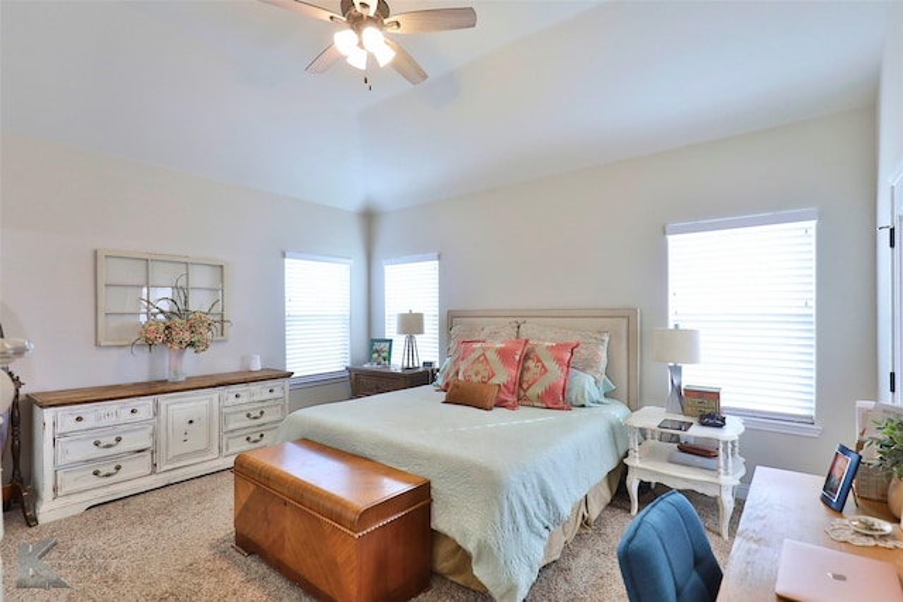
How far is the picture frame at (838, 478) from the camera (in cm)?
152.3
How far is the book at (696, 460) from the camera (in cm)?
292.5
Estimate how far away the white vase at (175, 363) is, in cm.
380.3
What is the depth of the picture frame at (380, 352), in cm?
519.5
